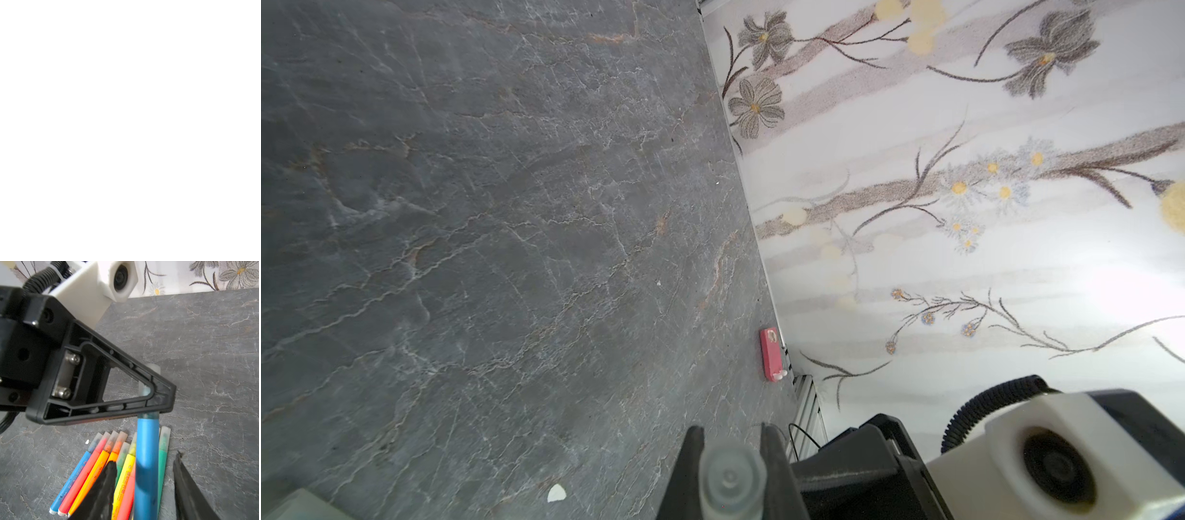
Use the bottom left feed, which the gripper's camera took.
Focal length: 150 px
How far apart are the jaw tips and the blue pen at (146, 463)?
1.4 centimeters
